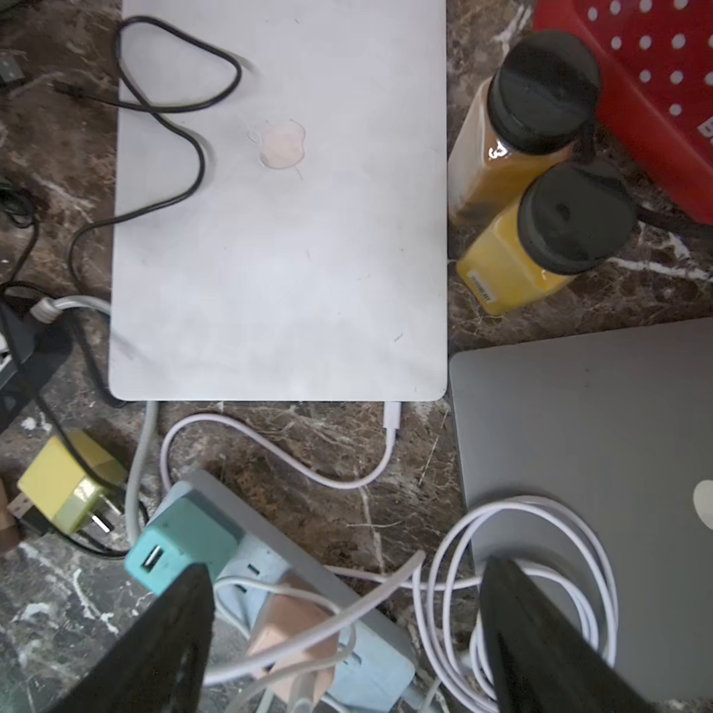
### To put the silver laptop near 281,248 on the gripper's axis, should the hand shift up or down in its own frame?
Up

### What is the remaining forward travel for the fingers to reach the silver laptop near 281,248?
About 19 cm

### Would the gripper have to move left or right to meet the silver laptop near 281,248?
Left

